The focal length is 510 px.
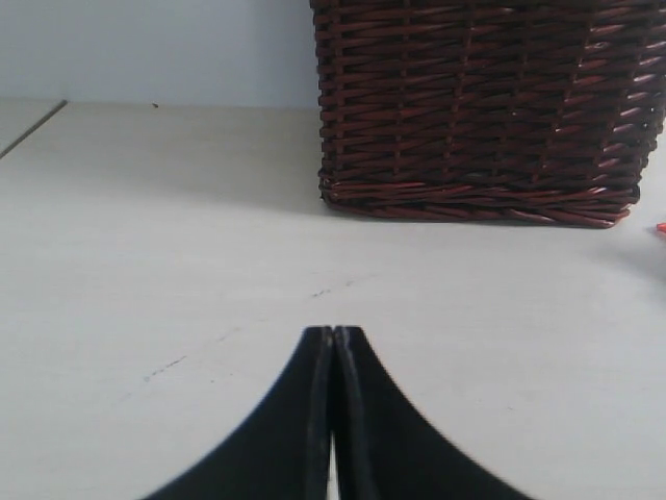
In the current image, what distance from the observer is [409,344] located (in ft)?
1.156

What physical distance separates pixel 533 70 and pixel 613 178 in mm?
136

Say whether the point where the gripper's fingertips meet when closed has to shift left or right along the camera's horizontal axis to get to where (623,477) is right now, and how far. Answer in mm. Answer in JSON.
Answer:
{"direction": "right", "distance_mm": 156}

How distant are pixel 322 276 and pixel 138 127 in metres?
0.359

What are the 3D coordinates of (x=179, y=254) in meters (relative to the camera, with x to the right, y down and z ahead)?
(-0.127, 0.023, 0.430)

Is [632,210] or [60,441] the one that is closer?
[60,441]

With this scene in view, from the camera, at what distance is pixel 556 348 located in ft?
1.155

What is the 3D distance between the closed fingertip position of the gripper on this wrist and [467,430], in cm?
21.5

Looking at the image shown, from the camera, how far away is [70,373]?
33.1cm

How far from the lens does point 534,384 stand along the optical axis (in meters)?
0.327

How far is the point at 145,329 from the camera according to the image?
1.187 feet

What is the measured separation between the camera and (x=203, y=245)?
44.1cm

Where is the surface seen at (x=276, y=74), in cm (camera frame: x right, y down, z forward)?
(-7.0, -19.5, 65.8)

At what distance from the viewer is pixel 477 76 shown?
38.6 cm

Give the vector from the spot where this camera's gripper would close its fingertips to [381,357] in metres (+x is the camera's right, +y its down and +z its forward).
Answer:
(0.032, 0.055, 0.223)

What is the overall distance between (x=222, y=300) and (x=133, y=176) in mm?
222

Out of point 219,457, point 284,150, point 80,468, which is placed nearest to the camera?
point 219,457

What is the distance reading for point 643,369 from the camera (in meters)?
0.338

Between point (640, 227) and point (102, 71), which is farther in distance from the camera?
point (102, 71)

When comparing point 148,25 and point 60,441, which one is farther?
point 148,25

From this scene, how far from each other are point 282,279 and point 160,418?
5.43 inches

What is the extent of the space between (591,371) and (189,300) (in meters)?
0.282

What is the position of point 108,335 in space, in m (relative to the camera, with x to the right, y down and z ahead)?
(-0.154, 0.075, 0.357)

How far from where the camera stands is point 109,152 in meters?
0.579

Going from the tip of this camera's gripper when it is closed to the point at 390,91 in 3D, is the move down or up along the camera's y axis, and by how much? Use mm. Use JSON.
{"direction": "up", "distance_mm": 137}

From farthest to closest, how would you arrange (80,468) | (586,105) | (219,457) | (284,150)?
(284,150), (586,105), (80,468), (219,457)

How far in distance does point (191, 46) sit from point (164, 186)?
0.726 ft
